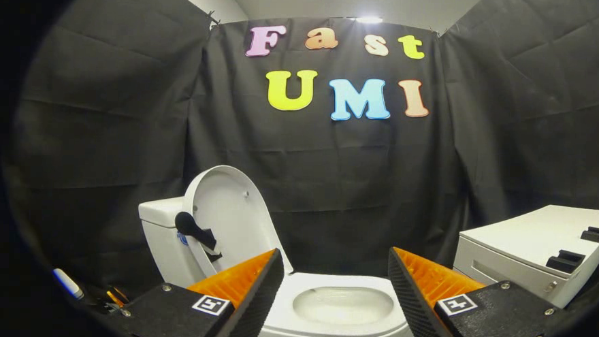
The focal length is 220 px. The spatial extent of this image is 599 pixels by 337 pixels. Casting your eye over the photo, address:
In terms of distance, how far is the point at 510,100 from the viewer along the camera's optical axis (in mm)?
688

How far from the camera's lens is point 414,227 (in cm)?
117.9

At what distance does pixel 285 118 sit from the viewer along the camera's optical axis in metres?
1.25

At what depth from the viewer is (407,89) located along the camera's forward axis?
1.22m

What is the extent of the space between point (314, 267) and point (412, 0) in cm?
328.4

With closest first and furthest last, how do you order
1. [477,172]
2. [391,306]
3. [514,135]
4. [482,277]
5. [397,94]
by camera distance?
[482,277], [391,306], [514,135], [477,172], [397,94]

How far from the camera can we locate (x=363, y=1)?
200.9 centimetres

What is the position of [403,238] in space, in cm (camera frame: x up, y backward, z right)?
(-49.7, -117.8, 60.3)

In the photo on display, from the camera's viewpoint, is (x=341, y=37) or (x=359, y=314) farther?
(x=341, y=37)

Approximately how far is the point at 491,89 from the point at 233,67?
61.82 inches

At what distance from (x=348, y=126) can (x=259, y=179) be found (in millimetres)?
606

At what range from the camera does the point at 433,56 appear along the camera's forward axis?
1.20 m

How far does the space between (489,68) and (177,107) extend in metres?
1.82

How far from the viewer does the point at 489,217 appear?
823mm

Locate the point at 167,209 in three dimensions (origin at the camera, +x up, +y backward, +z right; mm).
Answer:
(-97, -398, -280)

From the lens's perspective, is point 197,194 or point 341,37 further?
point 341,37

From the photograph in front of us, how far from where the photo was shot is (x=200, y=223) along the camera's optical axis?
44.8 centimetres

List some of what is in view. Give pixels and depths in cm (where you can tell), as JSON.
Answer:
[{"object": "tank", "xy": [162, 238], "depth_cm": 40.0}, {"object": "low white cabinet", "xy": [540, 248]}, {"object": "white toilet", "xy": [322, 330]}, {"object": "toilet lid", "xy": [233, 225], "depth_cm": 57.5}]
